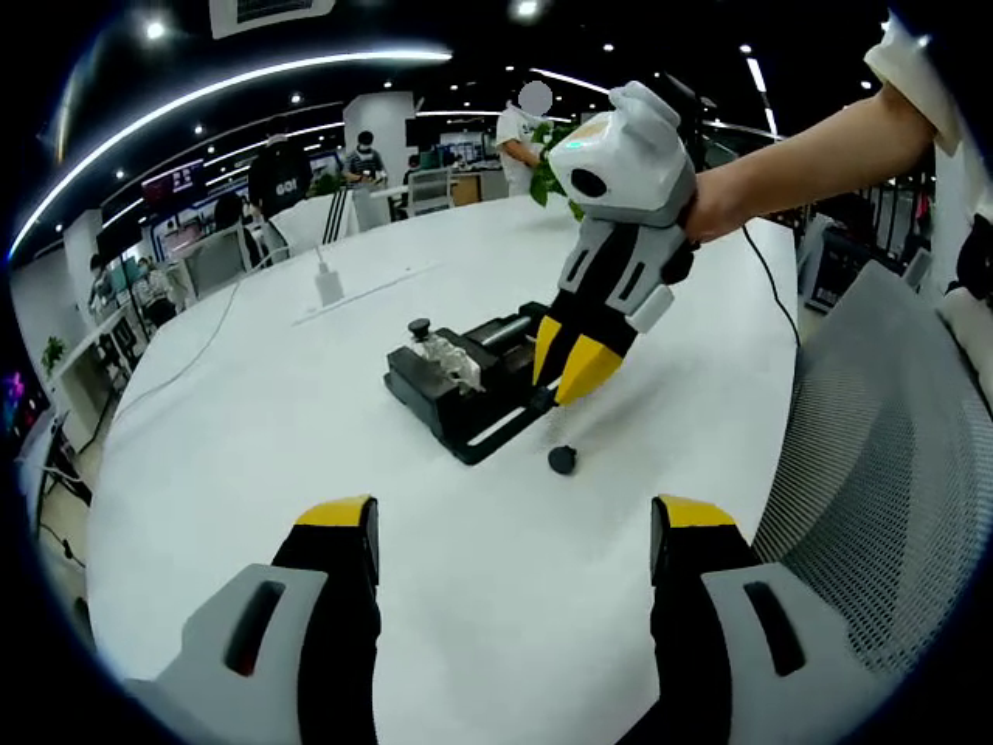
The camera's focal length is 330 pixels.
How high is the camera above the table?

18.2 cm

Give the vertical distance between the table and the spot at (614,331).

8.6 cm

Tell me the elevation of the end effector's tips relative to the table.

6.7 cm

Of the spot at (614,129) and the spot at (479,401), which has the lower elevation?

the spot at (479,401)

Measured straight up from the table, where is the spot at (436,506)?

0.0 cm

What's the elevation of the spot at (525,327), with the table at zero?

3.5 cm

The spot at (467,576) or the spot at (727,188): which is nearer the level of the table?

the spot at (467,576)

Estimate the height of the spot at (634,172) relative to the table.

17.7 cm

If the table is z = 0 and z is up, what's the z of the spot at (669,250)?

13.4 cm

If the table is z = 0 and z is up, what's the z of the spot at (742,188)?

17.8 cm

